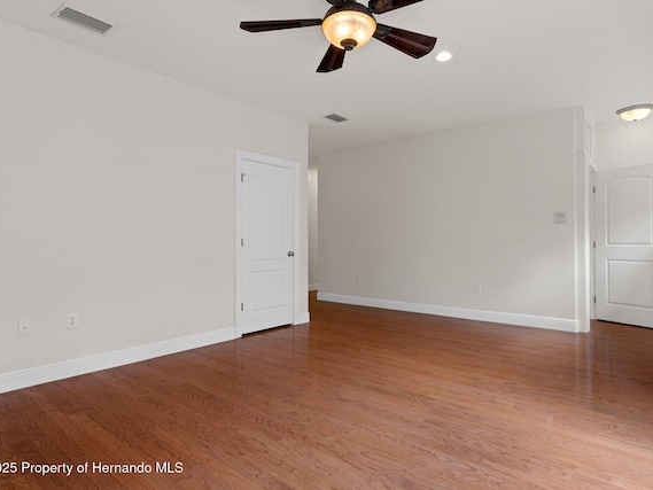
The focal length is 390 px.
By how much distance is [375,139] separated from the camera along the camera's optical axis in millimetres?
6202

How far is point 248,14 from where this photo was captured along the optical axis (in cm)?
283

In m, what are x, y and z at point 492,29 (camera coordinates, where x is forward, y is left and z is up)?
(2.90, -1.27, 1.65)

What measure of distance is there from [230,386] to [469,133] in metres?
4.55

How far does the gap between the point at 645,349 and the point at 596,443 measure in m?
2.48

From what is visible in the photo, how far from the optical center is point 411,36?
2.43 meters

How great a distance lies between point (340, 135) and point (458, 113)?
187cm

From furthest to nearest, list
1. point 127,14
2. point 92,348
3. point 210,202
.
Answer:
1. point 210,202
2. point 92,348
3. point 127,14

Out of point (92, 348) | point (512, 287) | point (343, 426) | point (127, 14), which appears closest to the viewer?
point (343, 426)

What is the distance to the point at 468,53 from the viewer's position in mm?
3266

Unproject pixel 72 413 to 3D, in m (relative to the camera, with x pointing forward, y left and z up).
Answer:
(2.57, 1.64, -1.09)

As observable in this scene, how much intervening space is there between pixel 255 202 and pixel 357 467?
133 inches

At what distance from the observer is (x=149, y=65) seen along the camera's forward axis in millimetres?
3645

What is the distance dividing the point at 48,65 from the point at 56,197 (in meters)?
1.05

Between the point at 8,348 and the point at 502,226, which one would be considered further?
the point at 502,226

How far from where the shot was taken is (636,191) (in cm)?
472

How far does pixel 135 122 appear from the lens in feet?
12.0

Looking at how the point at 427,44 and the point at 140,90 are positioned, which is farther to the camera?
the point at 140,90

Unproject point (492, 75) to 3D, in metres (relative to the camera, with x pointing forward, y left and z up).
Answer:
(3.69, -1.62, 1.66)

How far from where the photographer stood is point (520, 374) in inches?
125

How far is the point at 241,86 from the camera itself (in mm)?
4079

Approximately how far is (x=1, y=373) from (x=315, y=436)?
243 centimetres
